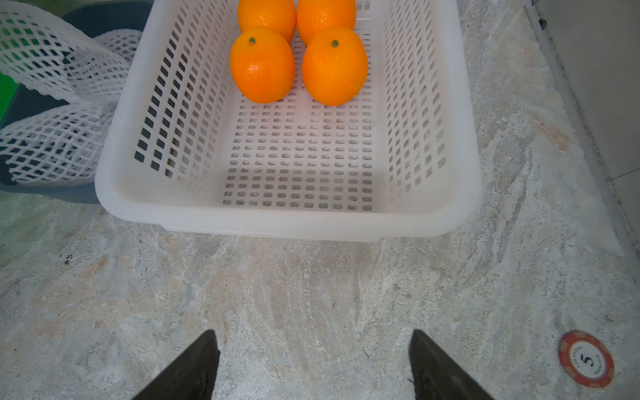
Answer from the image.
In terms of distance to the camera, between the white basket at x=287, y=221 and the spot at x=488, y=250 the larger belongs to the spot at x=488, y=250.
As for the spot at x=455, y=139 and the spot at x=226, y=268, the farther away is the spot at x=226, y=268.
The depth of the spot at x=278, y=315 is 22.9 centimetres.
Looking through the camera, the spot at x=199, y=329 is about 23.2 centimetres away.
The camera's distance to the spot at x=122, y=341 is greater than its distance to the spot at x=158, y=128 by 3.3 centimetres.
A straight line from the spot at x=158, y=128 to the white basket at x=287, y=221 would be 15.3 centimetres long.
